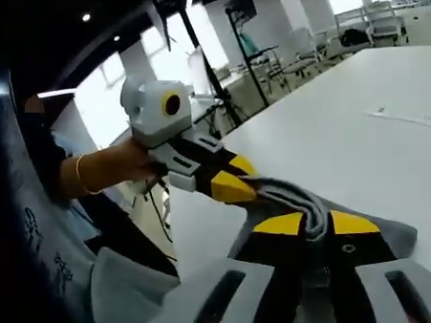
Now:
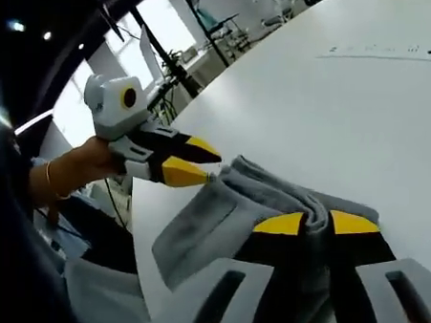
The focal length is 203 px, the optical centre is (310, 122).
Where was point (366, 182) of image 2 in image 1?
[405, 214]
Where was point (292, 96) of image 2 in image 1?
[348, 146]
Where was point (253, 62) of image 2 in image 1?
[303, 104]
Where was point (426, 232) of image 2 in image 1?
out of view
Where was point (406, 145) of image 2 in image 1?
out of view
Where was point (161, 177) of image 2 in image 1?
moved
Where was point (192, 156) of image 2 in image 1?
moved
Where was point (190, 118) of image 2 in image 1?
[239, 143]
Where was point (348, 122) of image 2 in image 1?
[393, 173]
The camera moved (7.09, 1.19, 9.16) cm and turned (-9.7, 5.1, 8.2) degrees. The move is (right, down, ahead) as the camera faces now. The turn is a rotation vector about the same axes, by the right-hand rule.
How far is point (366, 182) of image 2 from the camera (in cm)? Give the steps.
Same point in image 1: (405, 214)
Lens distortion: too large to triangulate
Depth ≈ 17.1 cm
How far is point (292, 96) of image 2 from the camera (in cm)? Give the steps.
Same point in image 1: (348, 146)
Lens distortion: small
Without the rotation = (348, 146) rotated by (9.7, -5.1, -8.2) degrees = (330, 107)
Parallax in x = 330 − 292 = 38 px
Pixels from centre = 330 − 310 = 20 px
Depth = (focal length × move right − pixels from centre × move ahead) / parallax = (203 × 7.09 − 20 × 9.16) / 38 = (1439.27 − 183.2) / 38 = 1256.07 / 38 = 33.1 cm
